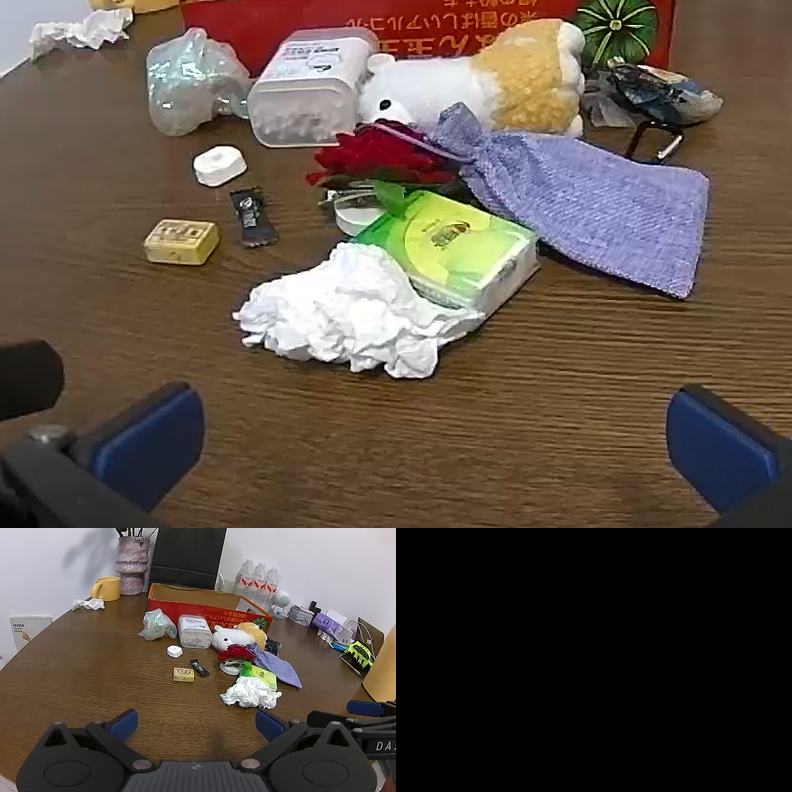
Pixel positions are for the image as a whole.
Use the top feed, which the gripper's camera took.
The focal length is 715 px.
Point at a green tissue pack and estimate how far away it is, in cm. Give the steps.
Pixel: (455, 243)
Opposite edges: (375, 221), (523, 283)
Apparent span = √((523 - 375)² + (283 - 221)²) = 160 px
Real span ≈ 6.8 cm
Distance = focal length × real span / apparent span = 715 × 6.8 / 160 = 30.4 cm
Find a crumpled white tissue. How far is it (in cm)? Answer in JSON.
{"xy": [351, 311], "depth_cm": 25.3}
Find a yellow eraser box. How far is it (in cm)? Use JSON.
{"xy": [182, 243], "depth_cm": 32.3}
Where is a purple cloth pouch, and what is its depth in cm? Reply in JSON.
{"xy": [588, 201], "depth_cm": 31.4}
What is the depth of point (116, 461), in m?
0.096
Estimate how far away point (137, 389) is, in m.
0.263
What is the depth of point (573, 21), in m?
0.431
